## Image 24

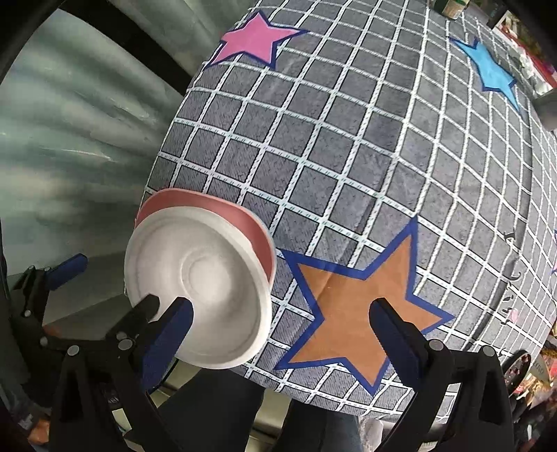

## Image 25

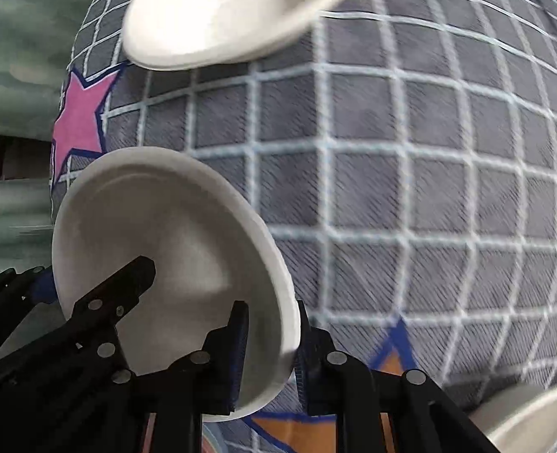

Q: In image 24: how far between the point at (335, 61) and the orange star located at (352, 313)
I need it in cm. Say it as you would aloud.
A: thirty-seven centimetres
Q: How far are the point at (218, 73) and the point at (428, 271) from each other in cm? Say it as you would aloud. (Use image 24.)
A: forty-three centimetres
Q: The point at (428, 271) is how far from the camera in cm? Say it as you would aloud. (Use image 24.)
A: twenty-four centimetres
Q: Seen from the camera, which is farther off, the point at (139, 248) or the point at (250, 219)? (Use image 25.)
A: the point at (139, 248)
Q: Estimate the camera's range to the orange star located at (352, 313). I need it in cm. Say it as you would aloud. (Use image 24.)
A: twenty-six centimetres
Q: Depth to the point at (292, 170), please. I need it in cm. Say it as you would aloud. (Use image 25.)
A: eleven centimetres
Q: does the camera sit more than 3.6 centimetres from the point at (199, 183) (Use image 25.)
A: yes
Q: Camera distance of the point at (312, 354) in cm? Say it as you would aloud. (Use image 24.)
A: twenty-eight centimetres
